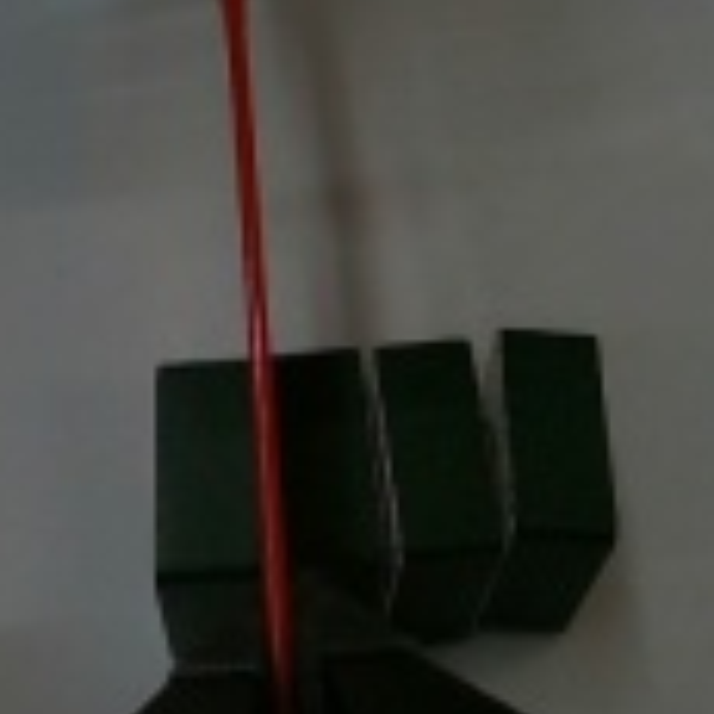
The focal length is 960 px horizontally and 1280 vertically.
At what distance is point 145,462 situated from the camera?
22.8cm

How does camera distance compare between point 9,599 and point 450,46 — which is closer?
point 9,599

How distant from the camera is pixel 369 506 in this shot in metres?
0.185

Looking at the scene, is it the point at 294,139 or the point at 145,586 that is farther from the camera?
the point at 294,139

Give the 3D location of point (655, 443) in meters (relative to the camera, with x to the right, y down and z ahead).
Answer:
(0.071, 0.016, 0.237)

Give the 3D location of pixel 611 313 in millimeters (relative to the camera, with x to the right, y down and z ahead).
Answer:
(64, -8, 253)

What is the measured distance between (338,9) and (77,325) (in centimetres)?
11.0

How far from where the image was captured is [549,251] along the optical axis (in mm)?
260

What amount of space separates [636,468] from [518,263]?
5.1 cm

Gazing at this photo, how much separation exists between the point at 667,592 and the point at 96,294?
0.151 m

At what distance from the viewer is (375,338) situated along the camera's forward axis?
24.6 cm

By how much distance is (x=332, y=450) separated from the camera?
0.189m

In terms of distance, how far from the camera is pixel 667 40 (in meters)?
0.294

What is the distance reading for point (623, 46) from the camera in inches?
11.52

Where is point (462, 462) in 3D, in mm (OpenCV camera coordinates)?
(20, 15, 185)

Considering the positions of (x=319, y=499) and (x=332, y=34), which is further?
(x=332, y=34)

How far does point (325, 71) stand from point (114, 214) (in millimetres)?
70

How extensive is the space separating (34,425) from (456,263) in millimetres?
113

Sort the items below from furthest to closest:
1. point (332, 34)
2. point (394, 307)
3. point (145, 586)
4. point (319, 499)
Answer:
point (332, 34) → point (394, 307) → point (145, 586) → point (319, 499)

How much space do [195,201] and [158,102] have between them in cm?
3.0

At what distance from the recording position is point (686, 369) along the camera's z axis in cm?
24.7

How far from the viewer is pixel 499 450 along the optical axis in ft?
0.630

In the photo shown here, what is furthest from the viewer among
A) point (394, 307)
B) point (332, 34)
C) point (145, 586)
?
point (332, 34)
